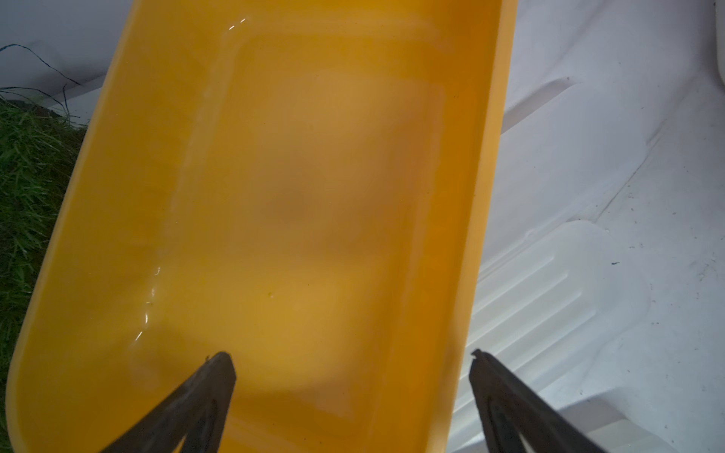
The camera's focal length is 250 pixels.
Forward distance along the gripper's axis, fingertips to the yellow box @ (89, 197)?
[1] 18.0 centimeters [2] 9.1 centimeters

[2] 9.1 centimeters

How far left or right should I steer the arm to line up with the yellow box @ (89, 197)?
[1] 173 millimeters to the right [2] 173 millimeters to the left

[2] 173 millimeters to the left

